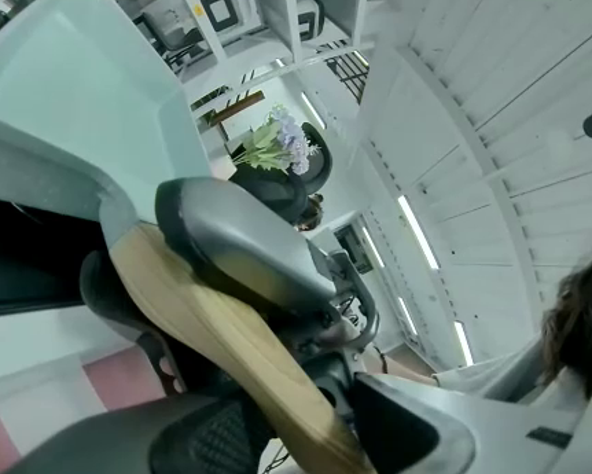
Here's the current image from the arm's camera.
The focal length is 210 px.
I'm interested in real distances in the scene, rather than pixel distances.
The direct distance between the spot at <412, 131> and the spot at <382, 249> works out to 2.662 metres.
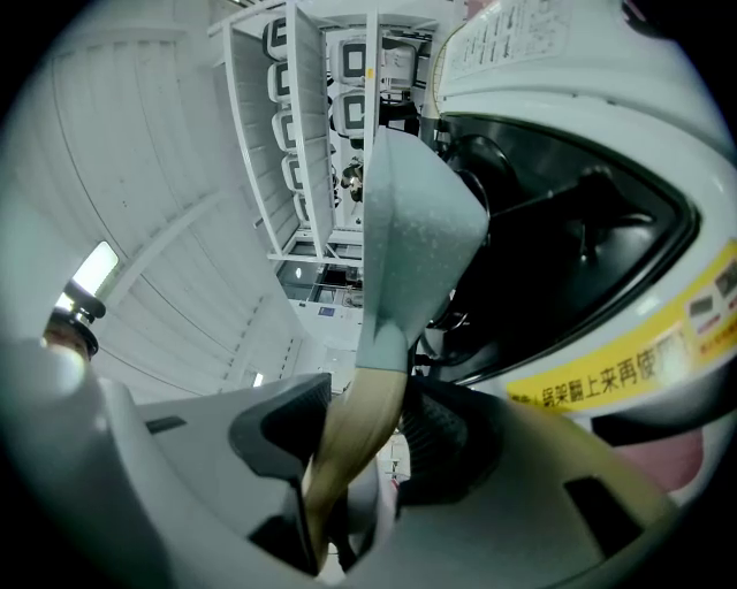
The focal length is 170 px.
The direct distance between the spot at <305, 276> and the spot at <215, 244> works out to 4.102 metres.
